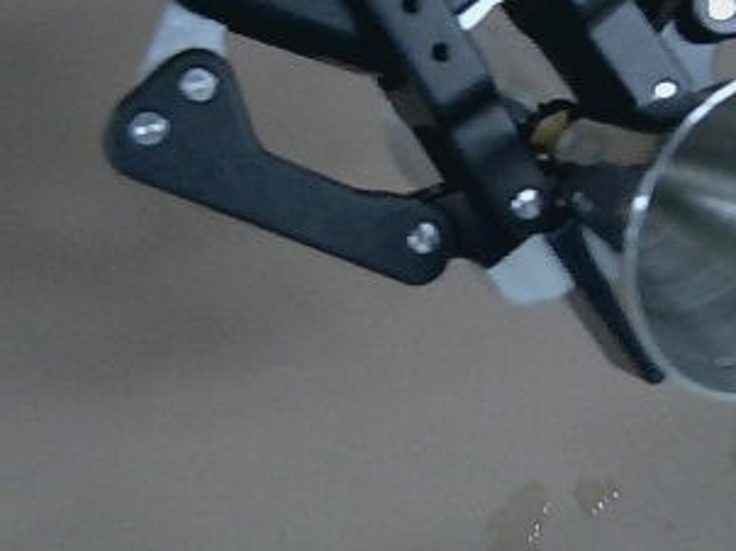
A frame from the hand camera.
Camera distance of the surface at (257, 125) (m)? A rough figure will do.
0.38 m
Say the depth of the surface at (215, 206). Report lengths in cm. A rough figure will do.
19 cm
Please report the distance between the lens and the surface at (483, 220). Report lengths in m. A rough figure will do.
0.20 m
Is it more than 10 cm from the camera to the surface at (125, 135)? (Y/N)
Y
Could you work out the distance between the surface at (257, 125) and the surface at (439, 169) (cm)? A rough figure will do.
18 cm
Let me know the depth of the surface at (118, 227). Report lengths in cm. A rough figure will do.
37 cm
